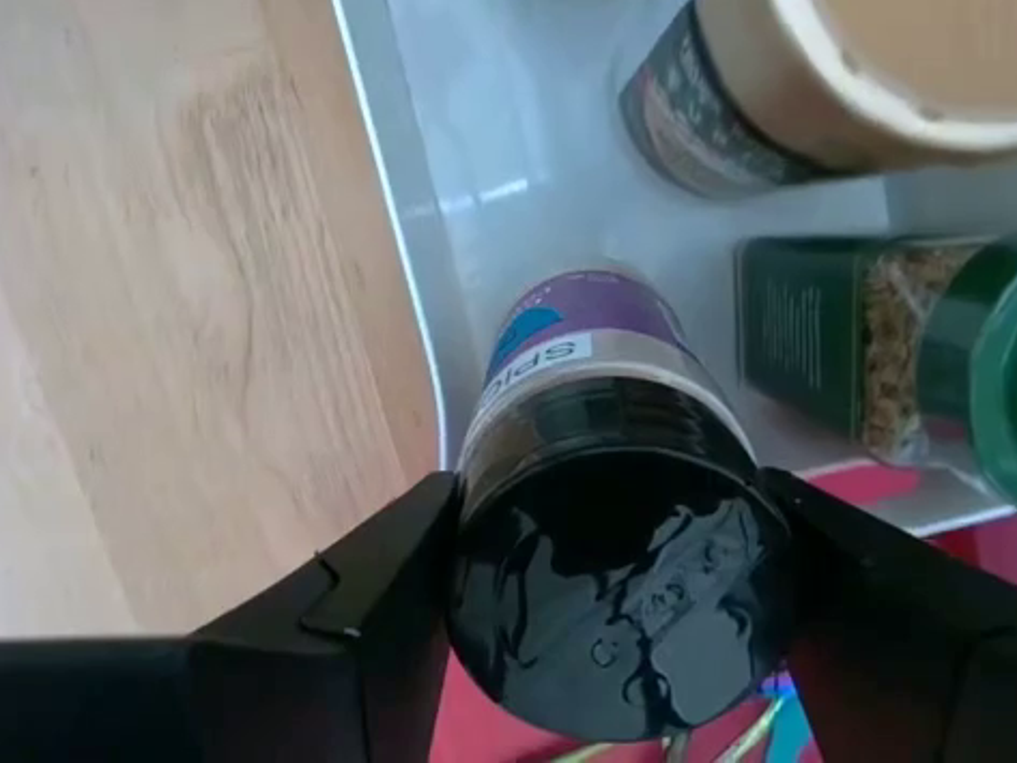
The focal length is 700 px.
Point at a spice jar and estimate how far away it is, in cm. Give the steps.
Pixel: (1009, 355)
Endpoints: (980, 239), (980, 484)
Apparent size = 484 - 239 = 245 px
Real size ~ 3.7 cm
Depth = focal length * real size / apparent size = 700 * 3.7 / 245 = 10.6 cm
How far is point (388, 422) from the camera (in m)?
0.21
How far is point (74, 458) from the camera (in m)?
0.20
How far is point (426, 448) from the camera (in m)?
0.21
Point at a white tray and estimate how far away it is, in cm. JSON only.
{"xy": [525, 196], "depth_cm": 19.4}
